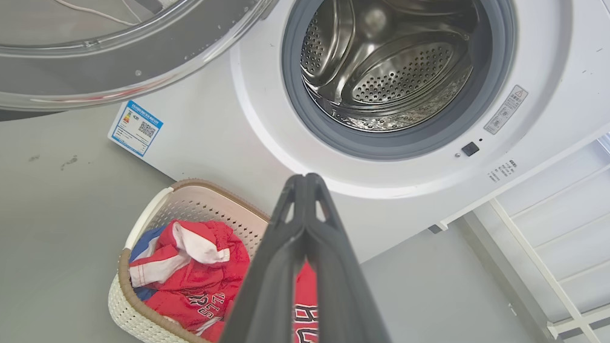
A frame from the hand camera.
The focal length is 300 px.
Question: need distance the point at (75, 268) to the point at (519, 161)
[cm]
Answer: 73.8

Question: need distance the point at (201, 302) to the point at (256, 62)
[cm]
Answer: 38.6

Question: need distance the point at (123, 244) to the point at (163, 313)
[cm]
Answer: 16.0

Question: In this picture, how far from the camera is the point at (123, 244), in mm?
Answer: 518

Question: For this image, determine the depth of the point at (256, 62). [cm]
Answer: 47.1

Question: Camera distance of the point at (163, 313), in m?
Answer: 0.431

